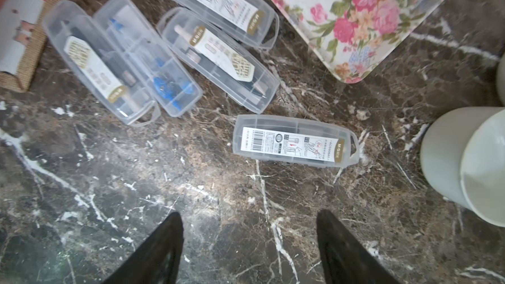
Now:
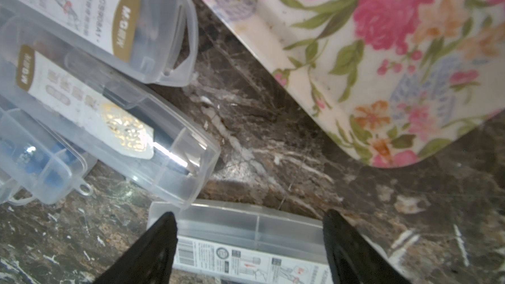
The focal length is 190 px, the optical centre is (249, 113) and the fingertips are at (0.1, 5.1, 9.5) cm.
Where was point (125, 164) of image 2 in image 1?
[233, 87]
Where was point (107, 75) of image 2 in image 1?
[235, 43]
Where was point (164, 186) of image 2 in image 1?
[249, 101]
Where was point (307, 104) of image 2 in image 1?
[321, 56]
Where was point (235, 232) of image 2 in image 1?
[286, 126]
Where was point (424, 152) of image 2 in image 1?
[362, 76]
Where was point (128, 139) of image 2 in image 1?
[241, 70]
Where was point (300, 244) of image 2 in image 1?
[317, 131]
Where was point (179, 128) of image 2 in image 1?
[263, 69]
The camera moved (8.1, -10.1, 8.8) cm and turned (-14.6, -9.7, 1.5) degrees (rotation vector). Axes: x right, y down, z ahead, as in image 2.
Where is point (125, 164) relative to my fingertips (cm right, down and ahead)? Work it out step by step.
In image 1: (233, 87)
Lens distortion: small
Without the rotation = (233, 87) rotated by (14.6, 9.7, -1.5) degrees = (264, 35)
Disparity in x = 264 − 125 = 139 px
Pixels from centre = 264 − 249 = 15 px
Depth = (focal length × move right − pixels from centre × move ahead) / disparity = (190 × 8.1 − 15 × 8.8) / 139 = (1539 − 132) / 139 = 1407 / 139 = 10.1 cm
Right of the camera ≈ -6.6 cm
Down from the camera ≈ 2.5 cm
From the fingertips = (right, down, depth) − fingertips = (-6.6, 2.5, 10.1) − (0.1, 5.1, 9.5) = (-6.7, -2.6, 0.6) cm
Is that point where the fingertips would close? no
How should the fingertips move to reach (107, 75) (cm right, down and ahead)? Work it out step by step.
In image 1: (235, 43)
Lens distortion: small
Without the rotation = (235, 43) rotated by (14.6, 9.7, -1.5) degrees = (265, -19)
Disparity in x = 265 − 107 = 158 px
Pixels from centre = 265 − 249 = 16 px
Depth = (focal length × move right − pixels from centre × move ahead) / disparity = (190 × 8.1 − 16 × 8.8) / 158 = (1539 − 140.8) / 158 = 1398.2 / 158 = 8.8 cm
Right of the camera = (x − centre x) × depth / focal length = (107 − 249) × 8.8 / 190 = -6.6 cm
Down from the camera = (y − centre y) × depth / focal length = (75 − 113) × 8.8 / 190 = -1.8 cm
From the fingertips = (right, down, depth) − fingertips = (-6.6, -1.8, 8.8) − (0.1, 5.1, 9.5) = (-6.7, -6.9, -0.7) cm
Is that point where the fingertips would close? no
